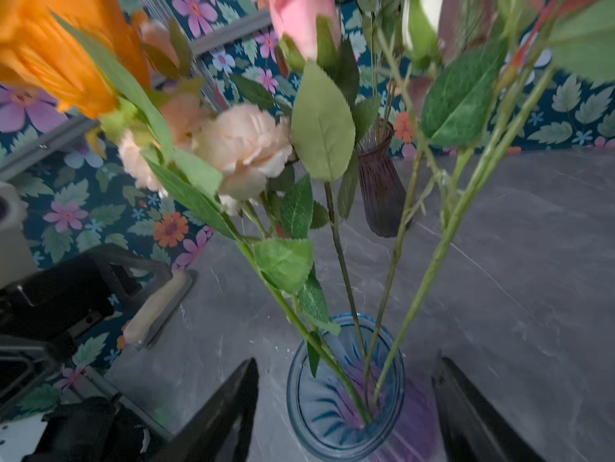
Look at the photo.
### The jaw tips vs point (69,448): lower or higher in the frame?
higher

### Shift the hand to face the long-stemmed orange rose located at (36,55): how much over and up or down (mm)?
134 millimeters to the left, then 99 millimeters up

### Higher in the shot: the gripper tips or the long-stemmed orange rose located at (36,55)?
the long-stemmed orange rose located at (36,55)

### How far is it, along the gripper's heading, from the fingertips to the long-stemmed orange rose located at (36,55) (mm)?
69 millimeters

